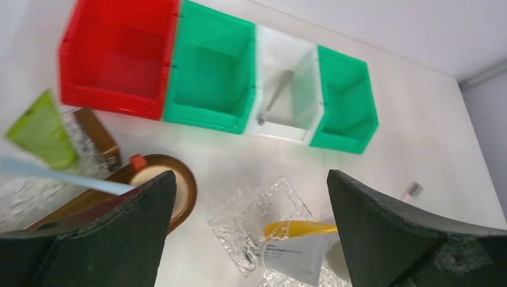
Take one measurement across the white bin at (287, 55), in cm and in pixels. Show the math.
Real span ≈ 17.9 cm
Edges: (283, 138), (293, 38)
Span in pixels = √((293 − 283)² + (138 − 38)²) = 100 px
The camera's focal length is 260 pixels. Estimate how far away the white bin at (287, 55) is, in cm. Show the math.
Depth = focal length × real span / span in pixels = 260 × 17.9 / 100 = 46.5 cm
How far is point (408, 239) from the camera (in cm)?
7.2
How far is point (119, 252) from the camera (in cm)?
8.6
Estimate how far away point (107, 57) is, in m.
0.384
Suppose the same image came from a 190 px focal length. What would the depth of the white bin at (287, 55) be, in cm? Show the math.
Depth = focal length × real span / span in pixels = 190 × 17.9 / 100 = 34.0 cm
